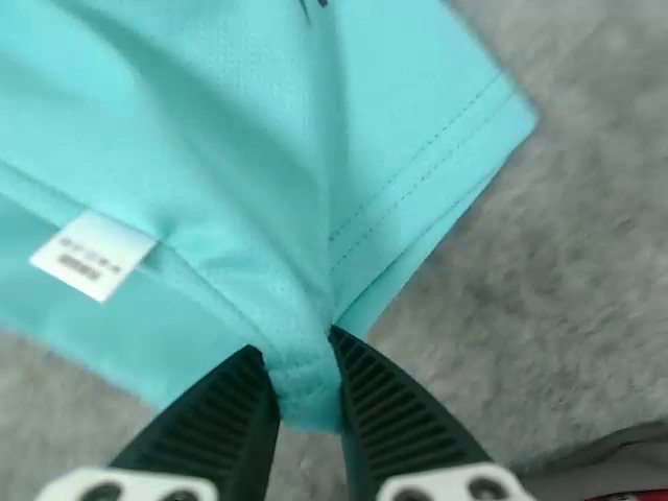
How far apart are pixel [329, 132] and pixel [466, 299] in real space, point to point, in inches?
Around 3.2in.
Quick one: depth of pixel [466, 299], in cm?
Looks like 17.4cm.
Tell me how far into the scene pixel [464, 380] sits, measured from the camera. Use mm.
Around 187mm.
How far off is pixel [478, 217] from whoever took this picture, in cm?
It's about 16.3cm away.
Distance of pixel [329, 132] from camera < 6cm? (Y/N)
N
